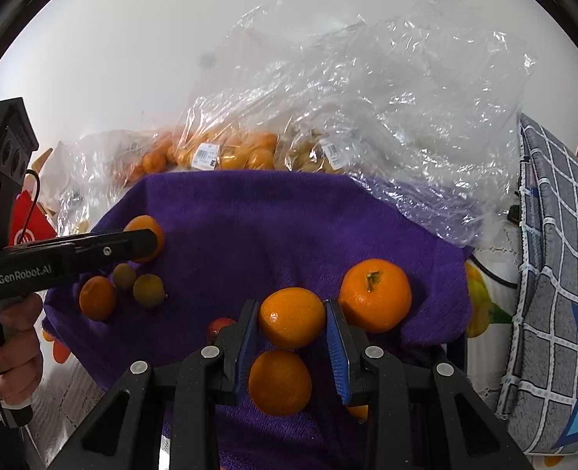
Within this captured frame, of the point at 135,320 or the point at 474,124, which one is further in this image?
the point at 135,320

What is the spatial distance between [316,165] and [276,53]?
0.568ft

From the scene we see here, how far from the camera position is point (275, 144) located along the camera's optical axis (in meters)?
0.276

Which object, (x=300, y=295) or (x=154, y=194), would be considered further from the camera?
(x=154, y=194)

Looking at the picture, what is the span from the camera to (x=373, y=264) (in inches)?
4.84

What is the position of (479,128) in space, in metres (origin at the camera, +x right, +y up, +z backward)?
(0.142, 0.083, -0.125)

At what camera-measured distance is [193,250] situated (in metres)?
0.202

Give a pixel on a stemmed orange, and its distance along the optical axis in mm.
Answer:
(375,294), 113 mm

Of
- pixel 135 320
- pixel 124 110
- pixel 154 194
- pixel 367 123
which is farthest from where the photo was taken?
pixel 124 110

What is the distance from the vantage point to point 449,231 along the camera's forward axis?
131 millimetres

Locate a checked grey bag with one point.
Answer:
(552,277)

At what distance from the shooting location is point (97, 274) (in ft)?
0.606

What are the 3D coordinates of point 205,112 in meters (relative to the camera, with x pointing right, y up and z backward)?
(-0.121, 0.179, -0.302)

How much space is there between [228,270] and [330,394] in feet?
0.384

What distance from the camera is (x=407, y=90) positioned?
164 mm

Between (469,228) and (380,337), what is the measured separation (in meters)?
0.091

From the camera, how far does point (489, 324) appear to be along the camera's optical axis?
11.6 centimetres

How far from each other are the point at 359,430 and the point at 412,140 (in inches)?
8.38

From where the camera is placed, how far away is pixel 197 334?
14.4 cm
